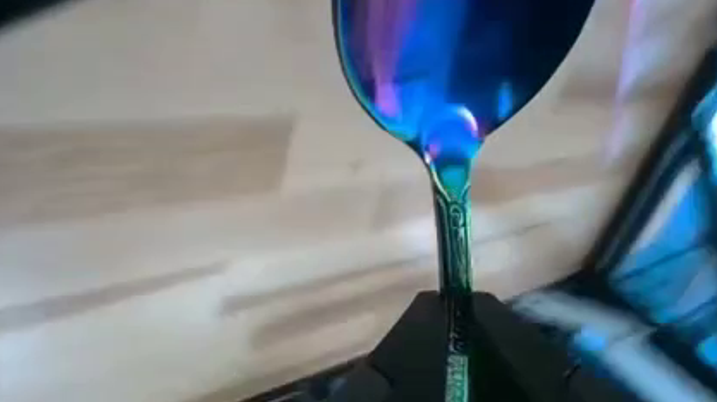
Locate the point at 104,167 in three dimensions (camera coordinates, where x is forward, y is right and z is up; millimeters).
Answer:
(251, -109, 14)

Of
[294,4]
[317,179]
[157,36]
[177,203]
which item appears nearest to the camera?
[157,36]

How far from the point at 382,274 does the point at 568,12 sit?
336 millimetres

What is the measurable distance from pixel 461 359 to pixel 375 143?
252 millimetres

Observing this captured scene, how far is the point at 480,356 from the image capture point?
8.3cm

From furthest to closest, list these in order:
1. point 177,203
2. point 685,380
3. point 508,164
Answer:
point 685,380
point 508,164
point 177,203

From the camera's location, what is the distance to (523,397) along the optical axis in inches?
2.56

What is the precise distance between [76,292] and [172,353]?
0.082 metres

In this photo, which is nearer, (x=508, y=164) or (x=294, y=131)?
(x=294, y=131)

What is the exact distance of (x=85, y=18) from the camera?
0.214m

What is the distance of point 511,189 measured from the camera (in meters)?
0.464

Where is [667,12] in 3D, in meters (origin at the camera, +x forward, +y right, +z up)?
(0.439, 0.254, 0.154)

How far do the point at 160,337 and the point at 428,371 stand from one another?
0.957 ft

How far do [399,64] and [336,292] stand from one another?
1.047ft

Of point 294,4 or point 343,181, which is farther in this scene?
point 343,181

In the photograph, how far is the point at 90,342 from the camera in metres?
0.302

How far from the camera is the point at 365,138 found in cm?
33.0

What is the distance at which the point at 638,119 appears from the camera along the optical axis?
0.524 m

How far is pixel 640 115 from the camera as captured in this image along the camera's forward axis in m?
0.521

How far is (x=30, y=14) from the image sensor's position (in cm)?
20.4

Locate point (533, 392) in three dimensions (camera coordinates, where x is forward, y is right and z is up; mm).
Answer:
(64, 21, -23)

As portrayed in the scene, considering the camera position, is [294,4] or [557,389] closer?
[557,389]

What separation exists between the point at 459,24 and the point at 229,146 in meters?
0.201
